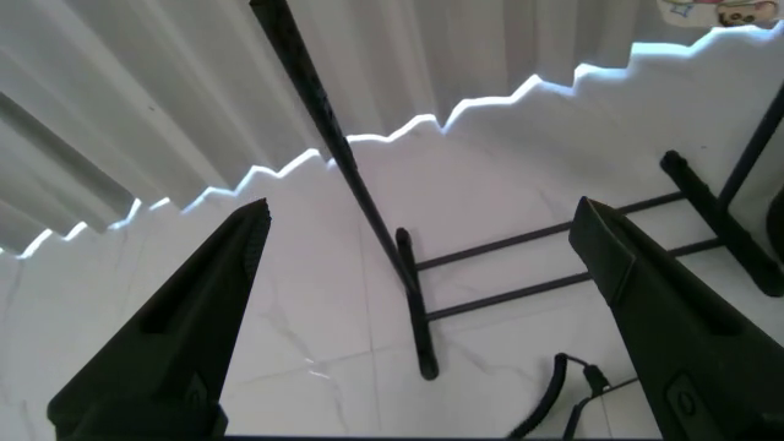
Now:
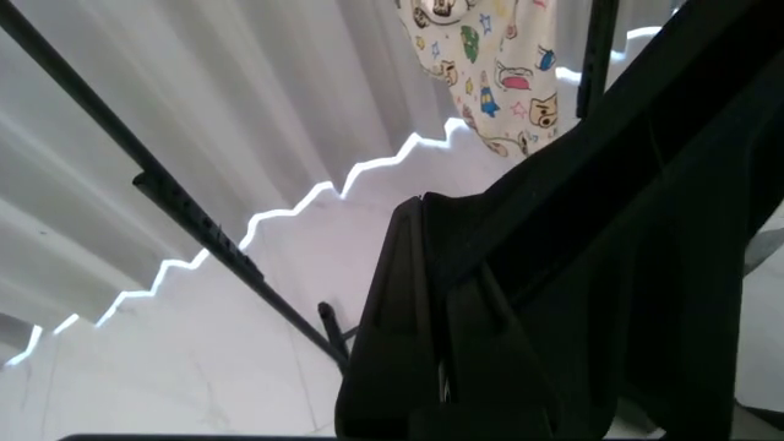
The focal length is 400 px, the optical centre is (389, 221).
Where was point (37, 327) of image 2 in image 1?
[137, 200]
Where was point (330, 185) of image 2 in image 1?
[431, 117]
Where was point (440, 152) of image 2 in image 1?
[560, 98]
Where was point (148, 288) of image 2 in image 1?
[233, 188]
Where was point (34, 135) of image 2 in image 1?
[161, 2]
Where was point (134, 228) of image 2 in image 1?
[232, 122]
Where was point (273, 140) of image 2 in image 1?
[385, 52]
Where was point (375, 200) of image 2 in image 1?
[479, 139]
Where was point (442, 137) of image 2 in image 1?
[568, 83]
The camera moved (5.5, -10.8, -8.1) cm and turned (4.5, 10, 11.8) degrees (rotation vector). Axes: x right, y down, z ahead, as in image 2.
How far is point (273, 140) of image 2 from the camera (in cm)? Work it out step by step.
Same point in image 1: (385, 52)
Lens distortion: small
Without the rotation = (385, 52) rotated by (-4.5, -10, -11.8) degrees = (285, 96)
Parallax in y = 96 - 140 = -44 px
Pixels from centre = 96 - 221 = -125 px
Depth = (focal length · move down - pixels from centre · move ahead) / parallax = (400 · (-10.8) - (-125) · (-8.1)) / (-44) = (-4320 - 1012.5) / (-44) = -5332.5 / (-44) = 121.2 cm
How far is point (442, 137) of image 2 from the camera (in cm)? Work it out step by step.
Same point in image 1: (568, 83)
Lens distortion: small
Without the rotation = (568, 83) rotated by (-4.5, -10, -11.8) degrees = (461, 99)
Parallax in y = 99 - 137 = -38 px
Pixels from centre = 99 - 221 = -122 px
Depth = (focal length · move down - pixels from centre · move ahead) / parallax = (400 · (-10.8) - (-122) · (-8.1)) / (-38) = (-4320 - 988.2) / (-38) = -5308.2 / (-38) = 139.7 cm
